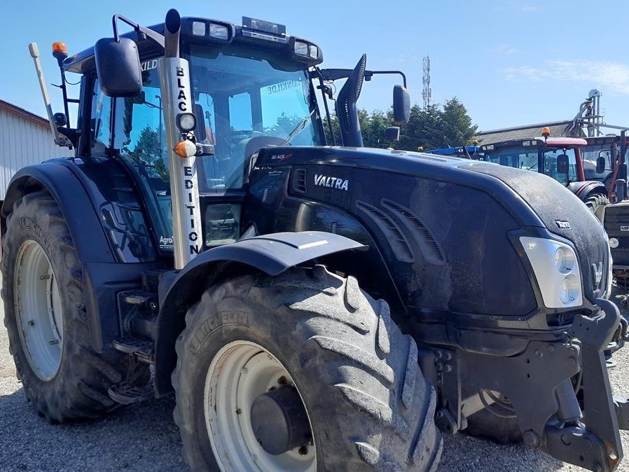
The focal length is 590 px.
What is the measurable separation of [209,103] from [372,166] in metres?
1.19

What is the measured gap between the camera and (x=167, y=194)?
3.72 meters

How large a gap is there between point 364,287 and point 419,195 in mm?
541

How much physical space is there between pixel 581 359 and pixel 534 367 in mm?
187

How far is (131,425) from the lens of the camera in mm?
3963

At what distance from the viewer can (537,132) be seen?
2669 centimetres

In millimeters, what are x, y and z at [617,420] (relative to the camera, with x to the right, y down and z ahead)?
(1239, 755, 2403)

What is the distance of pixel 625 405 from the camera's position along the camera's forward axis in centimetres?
252

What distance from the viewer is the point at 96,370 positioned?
367 centimetres

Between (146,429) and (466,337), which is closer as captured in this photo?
(466,337)

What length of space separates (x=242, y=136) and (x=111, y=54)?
38.8 inches

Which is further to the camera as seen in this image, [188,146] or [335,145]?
[335,145]

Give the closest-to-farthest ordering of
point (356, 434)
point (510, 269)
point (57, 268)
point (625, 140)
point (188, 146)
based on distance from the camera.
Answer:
point (356, 434) → point (510, 269) → point (188, 146) → point (57, 268) → point (625, 140)

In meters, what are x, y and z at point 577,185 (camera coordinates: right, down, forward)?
(4.49, -0.85, 10.11)

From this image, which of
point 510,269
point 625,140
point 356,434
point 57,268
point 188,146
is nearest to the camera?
point 356,434

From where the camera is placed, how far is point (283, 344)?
234 cm

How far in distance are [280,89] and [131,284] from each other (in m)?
1.60

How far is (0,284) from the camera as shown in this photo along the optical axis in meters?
12.0

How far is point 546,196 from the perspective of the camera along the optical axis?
266cm

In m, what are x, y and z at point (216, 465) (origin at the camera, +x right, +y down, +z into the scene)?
(-0.46, 1.07, 2.72)

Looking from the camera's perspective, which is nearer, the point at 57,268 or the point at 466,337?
the point at 466,337

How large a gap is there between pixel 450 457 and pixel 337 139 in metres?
2.27

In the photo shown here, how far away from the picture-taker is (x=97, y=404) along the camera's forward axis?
12.4 ft
